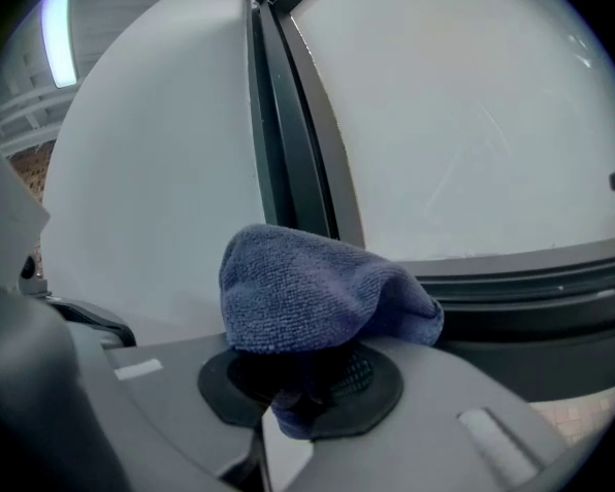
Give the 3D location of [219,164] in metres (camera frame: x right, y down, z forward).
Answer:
(-0.115, -0.108, 0.175)

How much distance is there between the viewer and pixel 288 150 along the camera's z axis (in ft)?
0.538

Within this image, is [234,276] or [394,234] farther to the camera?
[394,234]

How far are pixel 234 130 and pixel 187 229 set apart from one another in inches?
6.31

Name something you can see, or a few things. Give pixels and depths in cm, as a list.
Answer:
- bunched blue microfibre cloth [315,291]: 6.4 cm

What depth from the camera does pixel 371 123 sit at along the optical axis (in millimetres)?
163

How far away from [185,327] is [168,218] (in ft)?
0.418

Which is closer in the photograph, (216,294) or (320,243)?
(320,243)

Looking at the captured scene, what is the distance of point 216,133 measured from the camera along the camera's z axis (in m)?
0.171

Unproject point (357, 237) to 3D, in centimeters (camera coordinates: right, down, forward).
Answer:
(6.2, -1.0, 19.0)

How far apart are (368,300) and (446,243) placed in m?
0.136

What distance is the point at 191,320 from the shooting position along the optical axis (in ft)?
0.476

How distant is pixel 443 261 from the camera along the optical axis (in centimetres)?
13.5

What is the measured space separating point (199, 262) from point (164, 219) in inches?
2.50

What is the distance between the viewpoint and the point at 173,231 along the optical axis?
0.463 feet

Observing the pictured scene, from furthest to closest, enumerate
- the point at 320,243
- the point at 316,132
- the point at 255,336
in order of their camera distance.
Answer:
the point at 316,132 > the point at 320,243 > the point at 255,336

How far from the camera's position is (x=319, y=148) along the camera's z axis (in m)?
0.155

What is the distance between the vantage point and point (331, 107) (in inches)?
7.71
